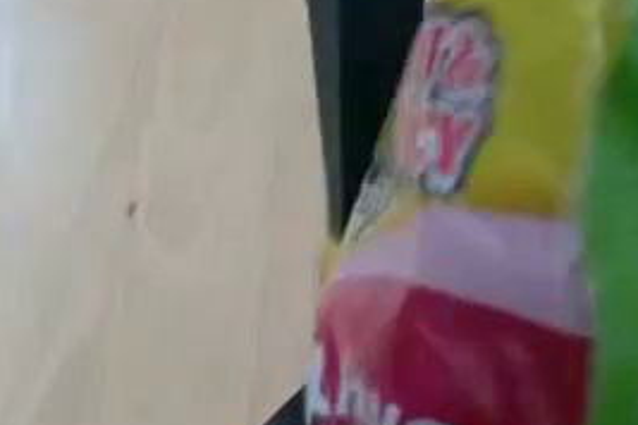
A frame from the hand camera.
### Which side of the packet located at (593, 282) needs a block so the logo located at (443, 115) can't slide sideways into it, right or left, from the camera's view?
Left

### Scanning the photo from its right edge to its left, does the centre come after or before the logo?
After

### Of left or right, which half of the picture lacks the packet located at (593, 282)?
Left

